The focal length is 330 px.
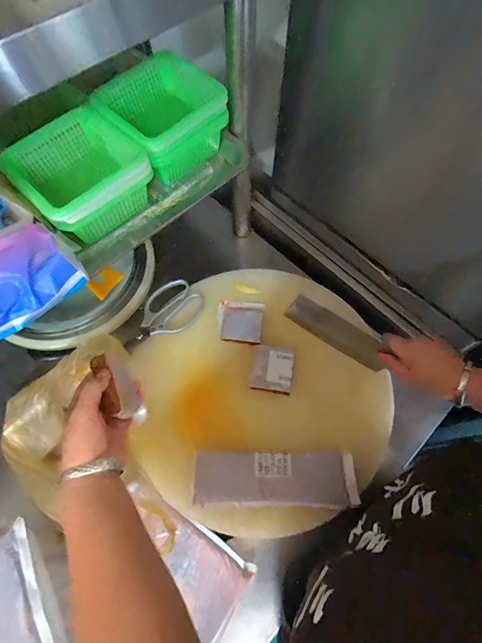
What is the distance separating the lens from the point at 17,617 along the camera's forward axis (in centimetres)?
36.0

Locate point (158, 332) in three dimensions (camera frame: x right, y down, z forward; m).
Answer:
(-0.136, 0.019, 0.543)

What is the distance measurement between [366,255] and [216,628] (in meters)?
0.608

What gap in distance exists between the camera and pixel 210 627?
0.428 metres

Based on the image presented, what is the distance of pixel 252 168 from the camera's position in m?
0.679

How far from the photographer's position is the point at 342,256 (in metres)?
0.649

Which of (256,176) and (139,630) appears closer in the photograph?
(139,630)

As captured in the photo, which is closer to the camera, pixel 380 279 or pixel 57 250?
pixel 57 250

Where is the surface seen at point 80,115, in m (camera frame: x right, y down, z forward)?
(-0.215, -0.276, 0.440)

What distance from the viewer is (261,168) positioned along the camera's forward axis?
2.189 ft

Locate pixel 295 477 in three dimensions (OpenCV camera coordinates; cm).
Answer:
(7.4, 21.1, 44.4)

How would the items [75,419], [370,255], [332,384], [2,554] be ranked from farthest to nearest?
[370,255], [332,384], [2,554], [75,419]

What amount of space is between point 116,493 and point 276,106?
622 mm

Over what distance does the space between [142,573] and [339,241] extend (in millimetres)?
581

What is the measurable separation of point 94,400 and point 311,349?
0.345m

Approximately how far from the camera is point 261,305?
575 millimetres

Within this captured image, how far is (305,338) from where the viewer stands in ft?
1.816

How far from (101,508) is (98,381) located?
0.121m

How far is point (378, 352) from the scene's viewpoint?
0.464 metres

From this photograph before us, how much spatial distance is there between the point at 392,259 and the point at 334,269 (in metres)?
0.114

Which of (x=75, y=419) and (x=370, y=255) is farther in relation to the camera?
(x=370, y=255)

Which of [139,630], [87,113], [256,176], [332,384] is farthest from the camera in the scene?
[256,176]

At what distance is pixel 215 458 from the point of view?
0.456 meters
